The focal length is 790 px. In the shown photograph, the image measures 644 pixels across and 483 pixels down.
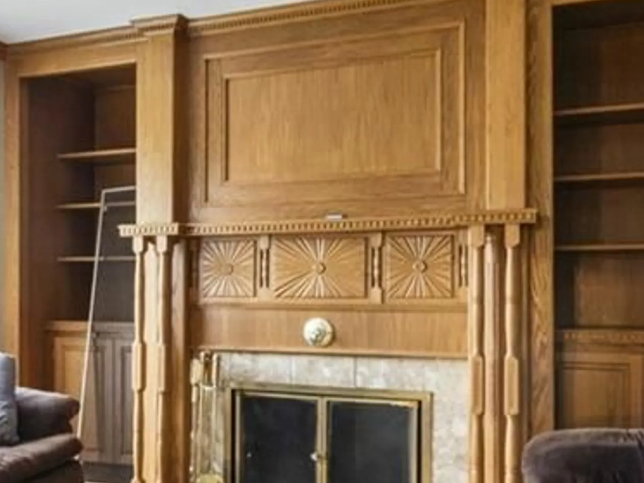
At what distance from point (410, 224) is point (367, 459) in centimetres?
111

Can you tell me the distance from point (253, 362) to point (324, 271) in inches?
22.7

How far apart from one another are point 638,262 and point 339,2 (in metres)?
1.81

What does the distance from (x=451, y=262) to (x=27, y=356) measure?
2.38 metres

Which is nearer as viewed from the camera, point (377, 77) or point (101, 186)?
point (377, 77)

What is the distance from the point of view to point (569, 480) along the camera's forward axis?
2442 mm

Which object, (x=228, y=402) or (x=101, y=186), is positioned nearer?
(x=228, y=402)

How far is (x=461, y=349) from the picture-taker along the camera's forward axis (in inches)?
144

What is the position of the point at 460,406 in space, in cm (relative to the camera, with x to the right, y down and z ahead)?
(60, 74, 364)

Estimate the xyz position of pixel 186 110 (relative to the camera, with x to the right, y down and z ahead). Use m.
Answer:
(-0.71, -0.66, 4.05)

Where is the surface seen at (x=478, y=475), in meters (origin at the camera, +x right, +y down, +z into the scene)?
(0.65, 1.01, 3.49)

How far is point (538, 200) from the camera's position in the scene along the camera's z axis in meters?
3.53

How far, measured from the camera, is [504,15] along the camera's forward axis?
358cm

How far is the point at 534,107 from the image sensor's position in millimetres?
3564

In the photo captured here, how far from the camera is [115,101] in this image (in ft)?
16.2

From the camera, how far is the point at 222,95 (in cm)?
403

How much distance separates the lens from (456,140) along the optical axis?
12.1 ft

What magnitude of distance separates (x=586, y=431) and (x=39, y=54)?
3376 mm

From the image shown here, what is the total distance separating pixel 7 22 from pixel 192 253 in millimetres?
1531

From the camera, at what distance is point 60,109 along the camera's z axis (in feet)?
15.3
